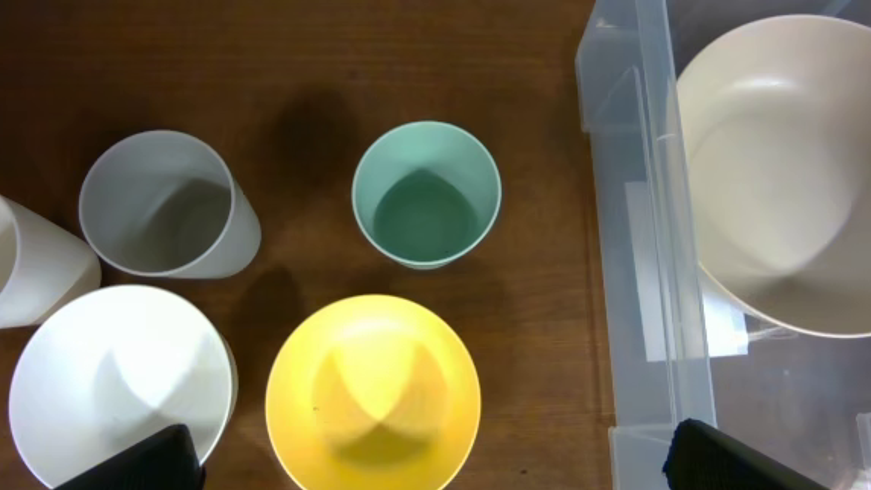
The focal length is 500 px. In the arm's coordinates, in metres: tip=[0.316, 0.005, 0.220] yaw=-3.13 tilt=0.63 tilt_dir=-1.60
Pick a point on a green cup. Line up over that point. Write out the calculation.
Green cup: at (426, 180)
Going straight down, the gripper lands at: (425, 388)
Gap right in the image ≈ -0.002 m
Gap up in the image ≈ 0.135 m
Image right, in the arm's axes = (cos(yaw), sin(yaw)) = (cos(-3.13), sin(-3.13)) = (-1.000, -0.012)
Image up, in the arm's axes = (-sin(yaw), cos(yaw)) = (0.012, -1.000)
Move = gap right × image right + gap up × image up = -0.002 × (-1.000, -0.012) + 0.135 × (0.012, -1.000) = (0.004, -0.135) m
New position = tip + move = (0.316, 0.005) + (0.004, -0.135) = (0.320, -0.130) m
Distance to move = √(0.004² + (-0.135)²) = 0.135 m
Lined up before the move (within 0.02 m)? 0.135 ≥ 0.02, so no
